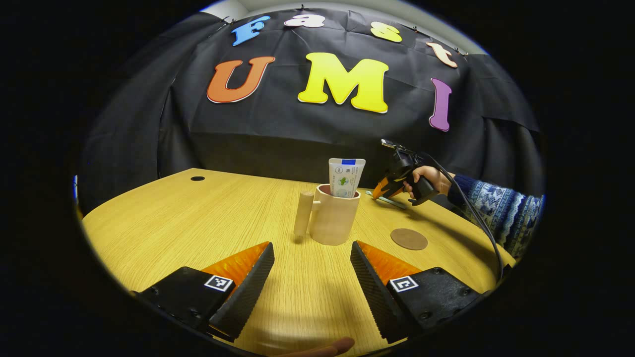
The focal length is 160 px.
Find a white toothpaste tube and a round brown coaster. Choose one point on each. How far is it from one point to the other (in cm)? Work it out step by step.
White toothpaste tube: at (345, 167), depth ≈ 19.4 cm
Round brown coaster: at (409, 238), depth ≈ 26.5 cm
Difference in the image plane ≈ 22.1 cm
Depth difference = 26.5 - 19.4 = 7.1 cm
Total distance = sqrt(difference in the image plane^2 + depth difference^2) = sqrt(22.1^2 + 7.1^2) = 23.2 cm
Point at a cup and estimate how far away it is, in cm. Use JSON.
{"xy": [334, 209], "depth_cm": 21.7}
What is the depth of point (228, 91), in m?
0.448
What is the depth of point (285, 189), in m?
0.462
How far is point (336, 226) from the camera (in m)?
0.224
